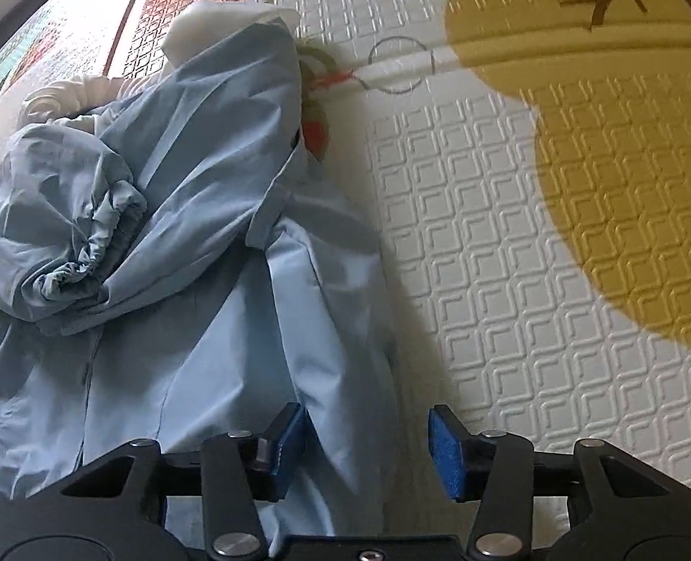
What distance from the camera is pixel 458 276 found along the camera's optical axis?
0.606 feet

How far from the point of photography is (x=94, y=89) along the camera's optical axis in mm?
291

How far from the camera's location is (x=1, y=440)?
0.22 m

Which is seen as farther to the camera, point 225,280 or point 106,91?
point 106,91

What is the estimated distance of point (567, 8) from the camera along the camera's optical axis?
0.692 ft

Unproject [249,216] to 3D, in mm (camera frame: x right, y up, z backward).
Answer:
(-41, 28, -187)

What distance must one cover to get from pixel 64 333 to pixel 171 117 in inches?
5.24

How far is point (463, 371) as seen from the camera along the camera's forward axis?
0.17 metres

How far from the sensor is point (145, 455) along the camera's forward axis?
0.08m

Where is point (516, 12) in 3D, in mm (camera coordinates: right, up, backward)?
(98, 163, -219)

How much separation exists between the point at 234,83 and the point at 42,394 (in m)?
0.22

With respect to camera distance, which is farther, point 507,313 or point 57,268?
point 57,268

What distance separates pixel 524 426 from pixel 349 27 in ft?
0.81

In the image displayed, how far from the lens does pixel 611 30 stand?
19.8 cm

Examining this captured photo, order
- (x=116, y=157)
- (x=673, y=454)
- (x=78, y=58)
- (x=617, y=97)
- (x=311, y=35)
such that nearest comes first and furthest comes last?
(x=673, y=454)
(x=617, y=97)
(x=116, y=157)
(x=311, y=35)
(x=78, y=58)

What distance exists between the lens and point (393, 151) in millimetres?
213

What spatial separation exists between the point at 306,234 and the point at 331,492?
0.09 m

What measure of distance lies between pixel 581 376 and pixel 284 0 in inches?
12.15

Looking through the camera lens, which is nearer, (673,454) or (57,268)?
(673,454)

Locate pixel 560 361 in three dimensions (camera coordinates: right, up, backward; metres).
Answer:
(0.085, -0.031, -0.161)

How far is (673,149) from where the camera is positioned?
16.8 centimetres

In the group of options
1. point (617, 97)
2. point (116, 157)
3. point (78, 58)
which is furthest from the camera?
point (78, 58)

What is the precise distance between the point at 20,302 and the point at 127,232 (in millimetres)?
81
